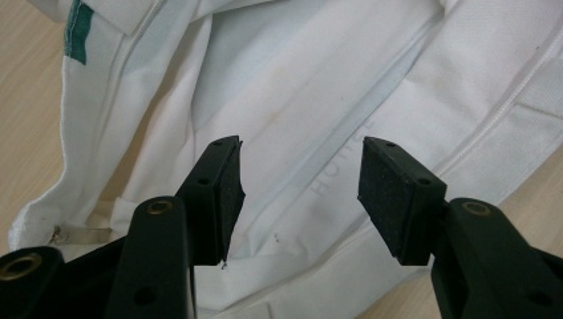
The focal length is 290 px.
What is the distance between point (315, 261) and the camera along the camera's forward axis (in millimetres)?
143

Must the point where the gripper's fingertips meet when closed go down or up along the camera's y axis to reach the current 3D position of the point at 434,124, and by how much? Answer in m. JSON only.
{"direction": "up", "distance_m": 0.021}

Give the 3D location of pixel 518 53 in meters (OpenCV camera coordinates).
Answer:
(0.119, -0.053, 0.143)

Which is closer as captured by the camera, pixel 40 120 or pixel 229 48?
pixel 229 48

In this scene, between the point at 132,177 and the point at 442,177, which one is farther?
the point at 132,177

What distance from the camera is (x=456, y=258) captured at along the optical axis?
6.7 cm

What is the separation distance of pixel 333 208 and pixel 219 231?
0.264ft

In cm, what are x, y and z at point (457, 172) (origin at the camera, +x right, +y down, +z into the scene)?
(8.6, 0.6, 14.0)

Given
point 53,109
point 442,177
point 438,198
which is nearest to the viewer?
point 438,198

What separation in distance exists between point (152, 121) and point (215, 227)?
0.121 metres

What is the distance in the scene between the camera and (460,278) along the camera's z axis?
66mm

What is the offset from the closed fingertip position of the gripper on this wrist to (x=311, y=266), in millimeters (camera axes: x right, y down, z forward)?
(5, 51, 30)

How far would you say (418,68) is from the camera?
0.531 ft

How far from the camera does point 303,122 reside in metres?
0.189

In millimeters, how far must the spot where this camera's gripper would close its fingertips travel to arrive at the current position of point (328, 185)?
44

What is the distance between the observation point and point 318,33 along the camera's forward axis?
20.0 centimetres

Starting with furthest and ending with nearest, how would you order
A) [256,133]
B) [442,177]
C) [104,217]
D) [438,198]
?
[256,133] → [104,217] → [442,177] → [438,198]

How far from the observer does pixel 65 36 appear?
0.130 m

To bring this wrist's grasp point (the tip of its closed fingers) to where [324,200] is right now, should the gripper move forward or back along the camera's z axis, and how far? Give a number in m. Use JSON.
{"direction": "forward", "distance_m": 0.039}

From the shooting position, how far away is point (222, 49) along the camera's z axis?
0.215 metres

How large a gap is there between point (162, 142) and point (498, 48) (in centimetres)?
19.2

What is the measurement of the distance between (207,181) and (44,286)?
4.0 cm

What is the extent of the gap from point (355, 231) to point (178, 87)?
0.451ft

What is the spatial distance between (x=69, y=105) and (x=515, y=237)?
16.2 centimetres

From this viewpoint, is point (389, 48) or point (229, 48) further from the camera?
point (229, 48)

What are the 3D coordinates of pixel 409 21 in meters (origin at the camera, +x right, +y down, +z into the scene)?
(0.082, -0.088, 0.184)

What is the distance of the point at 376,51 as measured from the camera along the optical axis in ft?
0.610
